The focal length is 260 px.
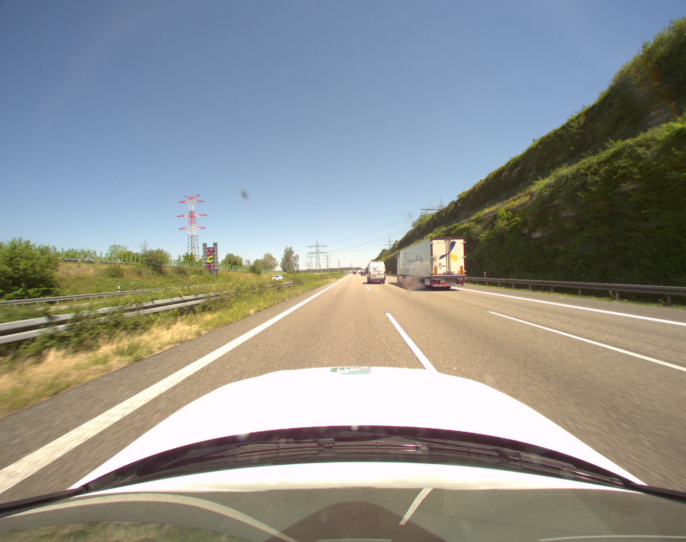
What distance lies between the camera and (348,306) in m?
11.2

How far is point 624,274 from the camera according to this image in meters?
13.4

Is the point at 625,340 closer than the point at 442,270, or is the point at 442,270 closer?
the point at 625,340

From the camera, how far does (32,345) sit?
14.7 feet

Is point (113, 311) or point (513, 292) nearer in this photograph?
point (113, 311)

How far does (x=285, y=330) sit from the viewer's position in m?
6.75

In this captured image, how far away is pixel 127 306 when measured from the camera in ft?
19.7

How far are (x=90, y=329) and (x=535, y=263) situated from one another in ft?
86.9

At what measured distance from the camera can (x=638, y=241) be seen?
1369cm

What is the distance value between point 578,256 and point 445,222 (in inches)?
1826

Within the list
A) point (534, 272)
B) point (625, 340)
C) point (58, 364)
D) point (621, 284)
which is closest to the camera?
point (58, 364)

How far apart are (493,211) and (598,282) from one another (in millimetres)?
19746

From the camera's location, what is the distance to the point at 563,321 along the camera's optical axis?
741 cm

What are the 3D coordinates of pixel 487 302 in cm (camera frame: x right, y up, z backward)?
(640, -151, -1175)

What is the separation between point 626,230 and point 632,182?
2559 mm

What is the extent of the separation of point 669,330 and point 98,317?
1299 cm

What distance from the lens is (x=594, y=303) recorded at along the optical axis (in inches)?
435

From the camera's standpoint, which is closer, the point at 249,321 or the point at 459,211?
the point at 249,321

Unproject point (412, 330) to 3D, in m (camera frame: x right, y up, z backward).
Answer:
(1.64, -1.53, -6.51)

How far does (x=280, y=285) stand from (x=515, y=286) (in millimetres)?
20197

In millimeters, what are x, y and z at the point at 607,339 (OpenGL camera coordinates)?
(5488, -1461, -5425)

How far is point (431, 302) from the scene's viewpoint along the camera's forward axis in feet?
40.6

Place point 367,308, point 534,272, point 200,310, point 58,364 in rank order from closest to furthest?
point 58,364 < point 200,310 < point 367,308 < point 534,272
